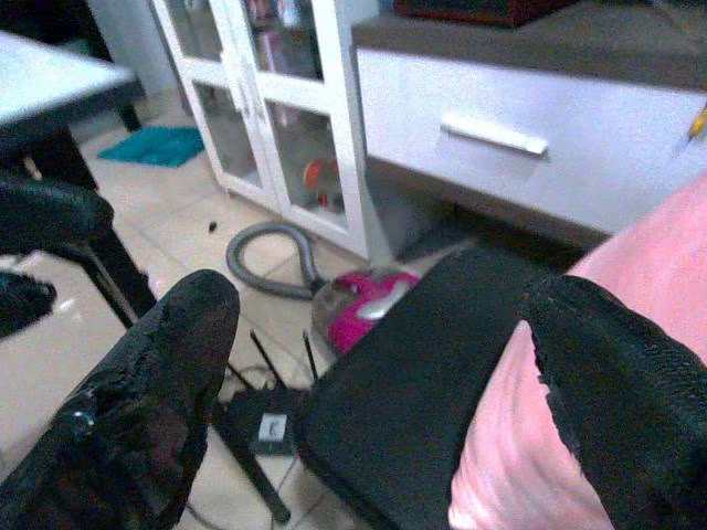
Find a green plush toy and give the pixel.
I can't see the green plush toy here.
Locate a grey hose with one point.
(266, 260)
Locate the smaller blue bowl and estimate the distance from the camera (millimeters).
The camera can't see the smaller blue bowl from here.
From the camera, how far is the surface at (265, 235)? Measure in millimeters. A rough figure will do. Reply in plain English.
The surface at (265, 235) sits 1260 mm from the camera.
